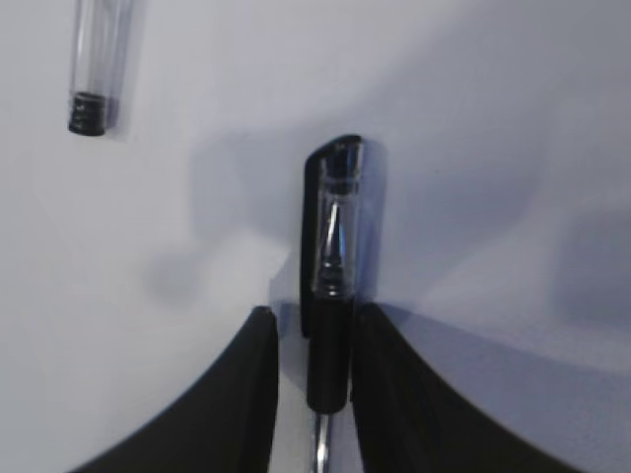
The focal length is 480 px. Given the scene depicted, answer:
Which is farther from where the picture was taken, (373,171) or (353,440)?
(353,440)

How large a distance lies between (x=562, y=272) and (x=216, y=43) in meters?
0.092

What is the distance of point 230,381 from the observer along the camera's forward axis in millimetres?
83

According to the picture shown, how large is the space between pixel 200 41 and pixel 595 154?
0.088m

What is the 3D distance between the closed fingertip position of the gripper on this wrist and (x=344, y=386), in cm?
1.8

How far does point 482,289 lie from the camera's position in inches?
4.43

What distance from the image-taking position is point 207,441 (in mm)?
66

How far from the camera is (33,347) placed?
0.494 feet

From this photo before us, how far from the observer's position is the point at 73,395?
0.153 metres

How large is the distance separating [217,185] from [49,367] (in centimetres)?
8.6

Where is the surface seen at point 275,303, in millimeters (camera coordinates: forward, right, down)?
(126, -11, 22)

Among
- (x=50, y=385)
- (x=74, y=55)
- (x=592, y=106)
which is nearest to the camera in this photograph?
(x=592, y=106)

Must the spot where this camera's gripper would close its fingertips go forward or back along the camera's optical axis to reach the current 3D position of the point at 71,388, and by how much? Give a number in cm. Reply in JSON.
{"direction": "forward", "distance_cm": 3.1}

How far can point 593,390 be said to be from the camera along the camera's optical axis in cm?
11.4

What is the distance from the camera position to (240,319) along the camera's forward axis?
0.130 m

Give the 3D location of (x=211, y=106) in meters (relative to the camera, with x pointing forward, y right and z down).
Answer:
(0.114, -0.025, -0.026)

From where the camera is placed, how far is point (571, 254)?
106 mm

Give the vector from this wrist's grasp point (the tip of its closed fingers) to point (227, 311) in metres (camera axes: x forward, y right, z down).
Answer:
(0.009, -0.023, 0.000)

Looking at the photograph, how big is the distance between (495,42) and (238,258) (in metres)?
0.077

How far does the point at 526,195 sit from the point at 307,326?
58mm

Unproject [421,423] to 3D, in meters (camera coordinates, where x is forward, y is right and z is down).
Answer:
(0.070, 0.015, 0.030)

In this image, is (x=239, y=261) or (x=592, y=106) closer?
(x=592, y=106)

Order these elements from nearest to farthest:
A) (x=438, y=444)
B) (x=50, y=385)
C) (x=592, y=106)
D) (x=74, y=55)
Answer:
(x=438, y=444), (x=592, y=106), (x=74, y=55), (x=50, y=385)

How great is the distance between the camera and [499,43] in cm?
9.7

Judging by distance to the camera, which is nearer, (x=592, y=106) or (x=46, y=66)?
(x=592, y=106)

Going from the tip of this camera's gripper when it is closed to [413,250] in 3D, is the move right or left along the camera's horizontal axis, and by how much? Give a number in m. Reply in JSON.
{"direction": "right", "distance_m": 0.024}
